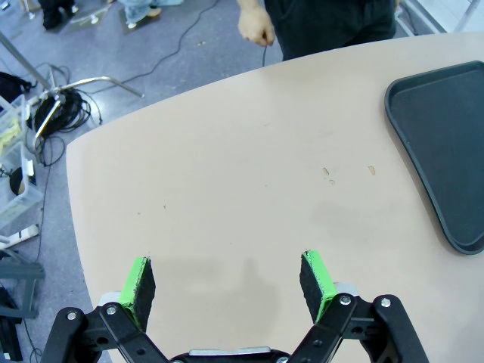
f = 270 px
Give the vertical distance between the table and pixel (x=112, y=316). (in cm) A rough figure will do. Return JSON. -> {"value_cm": 20}
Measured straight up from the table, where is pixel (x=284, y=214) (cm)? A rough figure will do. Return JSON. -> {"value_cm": 0}
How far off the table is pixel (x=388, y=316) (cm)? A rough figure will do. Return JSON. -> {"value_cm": 20}
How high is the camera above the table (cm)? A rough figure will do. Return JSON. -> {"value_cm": 30}
